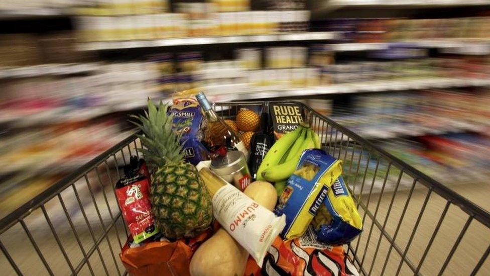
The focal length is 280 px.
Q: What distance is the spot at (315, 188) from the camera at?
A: 57.2 cm
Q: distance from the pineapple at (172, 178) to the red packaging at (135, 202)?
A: 10.2 cm
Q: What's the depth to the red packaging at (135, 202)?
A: 56.0 cm
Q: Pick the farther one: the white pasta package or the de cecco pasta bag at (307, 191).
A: The de cecco pasta bag
